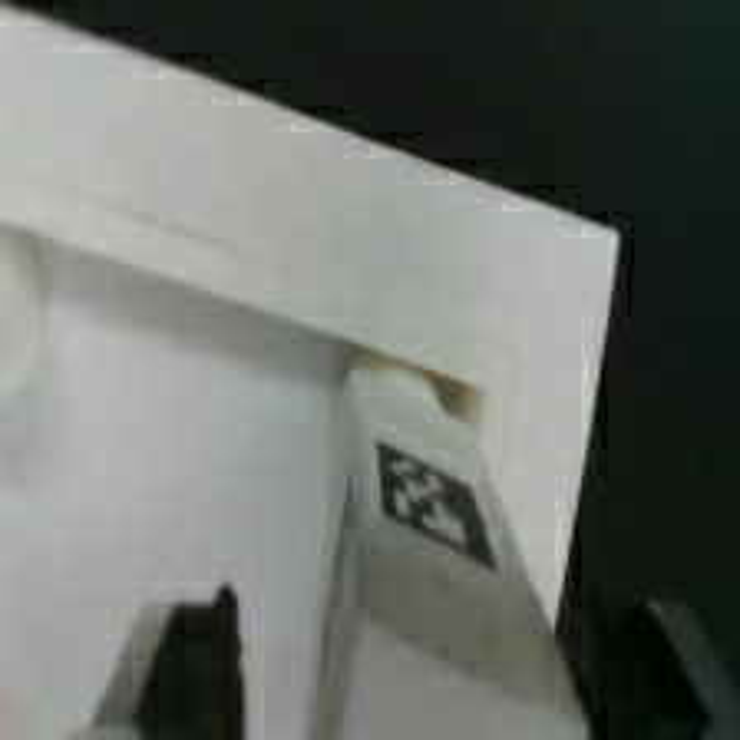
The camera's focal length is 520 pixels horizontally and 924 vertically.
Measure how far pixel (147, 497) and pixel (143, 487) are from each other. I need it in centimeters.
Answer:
approximately 0.2 cm
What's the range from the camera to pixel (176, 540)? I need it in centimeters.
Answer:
approximately 15.7 cm
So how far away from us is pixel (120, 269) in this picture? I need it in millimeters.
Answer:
approximately 145 mm
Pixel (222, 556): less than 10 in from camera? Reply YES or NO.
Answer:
YES
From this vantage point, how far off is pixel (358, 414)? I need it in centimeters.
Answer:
approximately 11.4 cm
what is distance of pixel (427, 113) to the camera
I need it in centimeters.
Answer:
approximately 14.7 cm
